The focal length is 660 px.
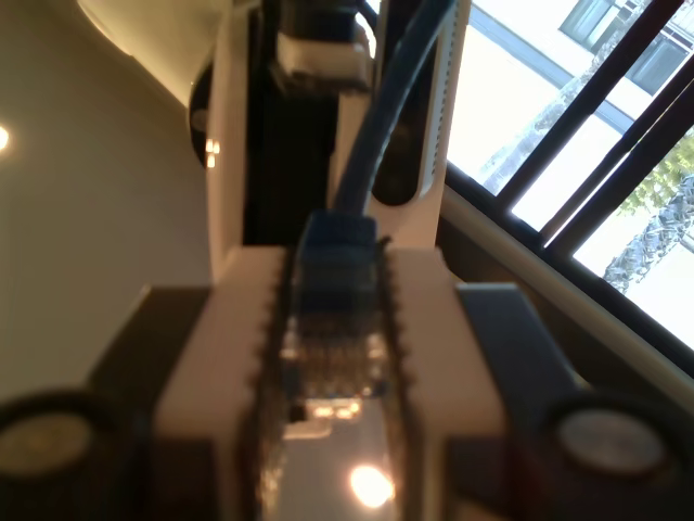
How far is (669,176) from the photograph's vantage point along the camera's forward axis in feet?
7.41

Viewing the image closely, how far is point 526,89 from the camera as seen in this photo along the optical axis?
2.37 metres

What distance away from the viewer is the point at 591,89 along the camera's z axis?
2245mm

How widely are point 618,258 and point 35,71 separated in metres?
1.87

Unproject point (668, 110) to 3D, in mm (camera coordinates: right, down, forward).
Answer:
(1029, -490, 2115)

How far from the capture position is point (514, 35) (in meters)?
2.42

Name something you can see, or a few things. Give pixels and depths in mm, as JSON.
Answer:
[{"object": "plug", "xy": [331, 359], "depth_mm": 93}]

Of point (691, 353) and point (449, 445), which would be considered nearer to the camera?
point (449, 445)

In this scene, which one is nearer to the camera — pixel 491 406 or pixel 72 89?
pixel 491 406

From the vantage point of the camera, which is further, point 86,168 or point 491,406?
point 86,168

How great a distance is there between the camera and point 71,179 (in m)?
1.81

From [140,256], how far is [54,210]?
25.1 cm

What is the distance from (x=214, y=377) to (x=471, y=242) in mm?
2116

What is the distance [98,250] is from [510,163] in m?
1.38

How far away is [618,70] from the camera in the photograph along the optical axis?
221.8 centimetres

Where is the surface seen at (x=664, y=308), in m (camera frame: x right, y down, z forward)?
(1.026, 0.141, 2.136)

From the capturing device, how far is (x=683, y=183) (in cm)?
226.2

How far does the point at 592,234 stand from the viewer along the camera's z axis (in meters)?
2.18
